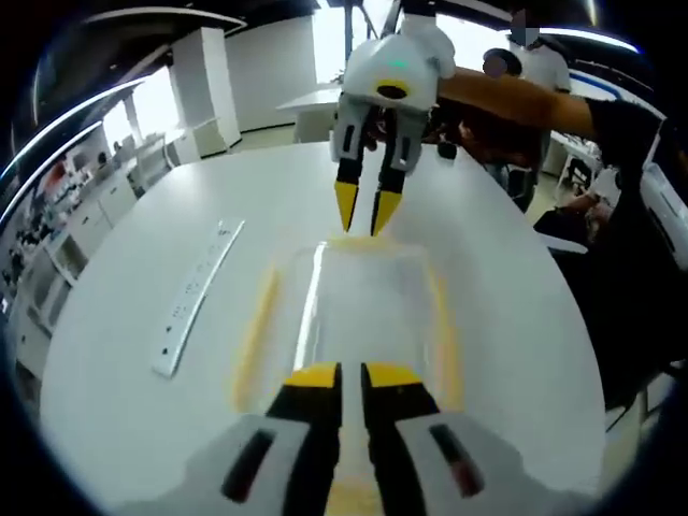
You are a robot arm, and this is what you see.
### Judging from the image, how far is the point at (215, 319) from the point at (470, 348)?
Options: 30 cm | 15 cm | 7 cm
30 cm

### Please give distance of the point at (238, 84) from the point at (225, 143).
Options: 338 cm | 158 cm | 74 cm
158 cm

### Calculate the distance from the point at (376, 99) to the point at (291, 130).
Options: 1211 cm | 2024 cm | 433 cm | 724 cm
433 cm

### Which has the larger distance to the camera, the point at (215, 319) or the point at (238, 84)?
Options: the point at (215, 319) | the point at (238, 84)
the point at (238, 84)

